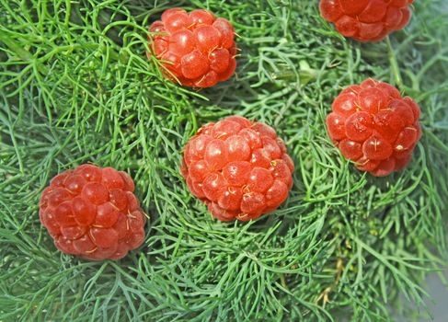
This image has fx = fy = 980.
To fit around the raspberry located at (237, 168), the fingers should spread 19 mm.
The camera is separated from the raspberry located at (237, 168) by 164 mm.
